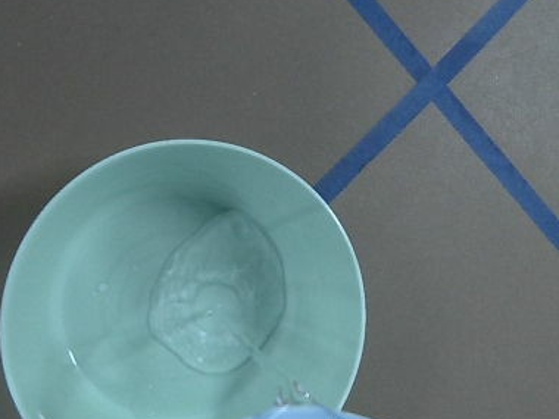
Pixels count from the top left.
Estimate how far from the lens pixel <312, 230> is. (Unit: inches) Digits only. 9.6
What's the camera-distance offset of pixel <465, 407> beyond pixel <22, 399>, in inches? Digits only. 3.4
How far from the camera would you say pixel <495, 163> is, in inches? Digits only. 11.9
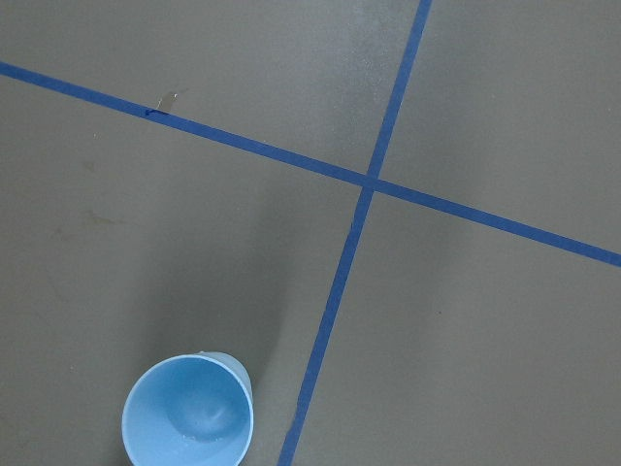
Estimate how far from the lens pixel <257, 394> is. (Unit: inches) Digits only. 13.7
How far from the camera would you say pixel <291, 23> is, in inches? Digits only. 15.1
